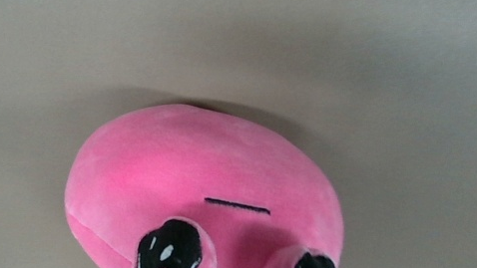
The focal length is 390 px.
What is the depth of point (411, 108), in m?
0.299
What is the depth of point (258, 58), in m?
0.286
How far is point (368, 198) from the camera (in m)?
0.334
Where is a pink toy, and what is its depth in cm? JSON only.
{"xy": [185, 192], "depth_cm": 19.4}
